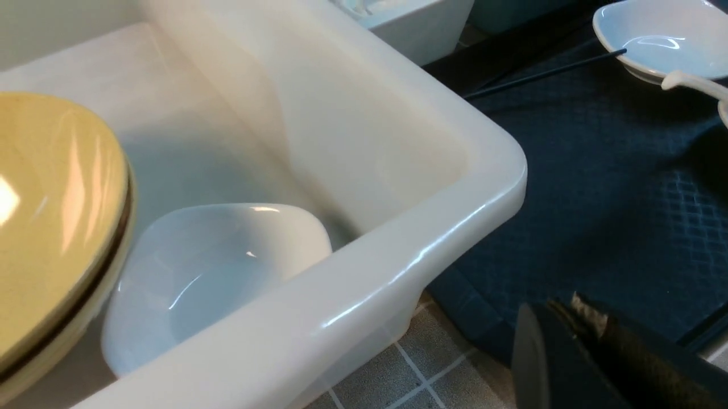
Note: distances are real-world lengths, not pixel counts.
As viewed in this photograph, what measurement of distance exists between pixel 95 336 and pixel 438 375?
0.704 feet

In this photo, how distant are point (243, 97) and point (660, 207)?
335 millimetres

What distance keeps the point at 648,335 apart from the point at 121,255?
25.1cm

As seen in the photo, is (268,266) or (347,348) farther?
(268,266)

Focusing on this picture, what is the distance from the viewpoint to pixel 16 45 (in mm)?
504

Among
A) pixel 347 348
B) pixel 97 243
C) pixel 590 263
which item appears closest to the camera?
pixel 347 348

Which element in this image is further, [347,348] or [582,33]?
[582,33]

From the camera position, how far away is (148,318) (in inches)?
11.61

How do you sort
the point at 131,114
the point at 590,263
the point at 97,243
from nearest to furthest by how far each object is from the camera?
the point at 97,243 < the point at 590,263 < the point at 131,114

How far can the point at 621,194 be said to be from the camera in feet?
1.27

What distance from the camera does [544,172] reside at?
404 millimetres

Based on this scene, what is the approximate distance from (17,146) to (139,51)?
0.765 feet

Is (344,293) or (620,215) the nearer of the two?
(344,293)

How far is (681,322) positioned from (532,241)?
10.2cm

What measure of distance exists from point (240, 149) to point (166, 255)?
139mm

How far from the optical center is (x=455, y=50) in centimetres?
50.2

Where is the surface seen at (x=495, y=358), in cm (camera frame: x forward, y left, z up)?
(29.1, -7.3, -8.3)

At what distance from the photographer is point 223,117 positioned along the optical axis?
46.0 centimetres

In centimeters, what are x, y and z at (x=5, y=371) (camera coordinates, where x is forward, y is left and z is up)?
(22.1, 15.5, -6.9)

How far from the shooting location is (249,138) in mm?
441

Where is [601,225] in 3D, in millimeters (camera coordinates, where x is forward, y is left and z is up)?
(369, -168, -11)

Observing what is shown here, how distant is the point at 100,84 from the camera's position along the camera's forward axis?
49.7 cm

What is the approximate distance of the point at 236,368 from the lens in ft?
0.52
